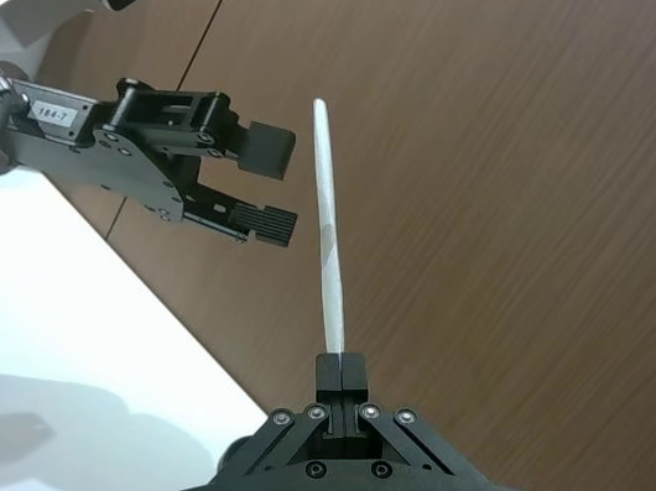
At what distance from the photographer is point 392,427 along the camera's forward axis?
0.139 metres

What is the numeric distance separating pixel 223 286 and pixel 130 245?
0.190m

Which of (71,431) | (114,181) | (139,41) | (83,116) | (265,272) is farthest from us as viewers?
(139,41)

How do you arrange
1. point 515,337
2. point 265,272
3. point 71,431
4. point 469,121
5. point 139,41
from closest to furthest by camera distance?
point 71,431, point 515,337, point 469,121, point 265,272, point 139,41

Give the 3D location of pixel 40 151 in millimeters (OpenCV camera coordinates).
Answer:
(-134, -44, 220)

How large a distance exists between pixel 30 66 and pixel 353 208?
2.237 feet

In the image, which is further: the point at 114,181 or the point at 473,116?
the point at 473,116

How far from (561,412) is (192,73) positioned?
59.0cm

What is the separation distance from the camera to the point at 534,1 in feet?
1.468

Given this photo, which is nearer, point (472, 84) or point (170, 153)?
point (170, 153)

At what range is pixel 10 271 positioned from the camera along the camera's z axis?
1.758 ft

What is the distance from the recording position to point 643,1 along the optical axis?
40.6 cm

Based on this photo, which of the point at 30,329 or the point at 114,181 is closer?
the point at 114,181

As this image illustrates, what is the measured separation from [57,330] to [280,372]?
245mm

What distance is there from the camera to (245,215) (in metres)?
0.255

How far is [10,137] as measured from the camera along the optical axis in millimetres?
215

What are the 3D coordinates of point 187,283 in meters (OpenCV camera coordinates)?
(-0.189, 0.052, 0.644)

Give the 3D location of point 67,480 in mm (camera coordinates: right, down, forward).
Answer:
(-195, 176, 350)

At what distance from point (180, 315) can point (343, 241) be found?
26.5 cm

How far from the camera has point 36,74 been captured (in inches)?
33.29

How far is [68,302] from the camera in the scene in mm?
543

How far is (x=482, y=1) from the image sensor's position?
47.0cm

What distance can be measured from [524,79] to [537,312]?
0.210 meters
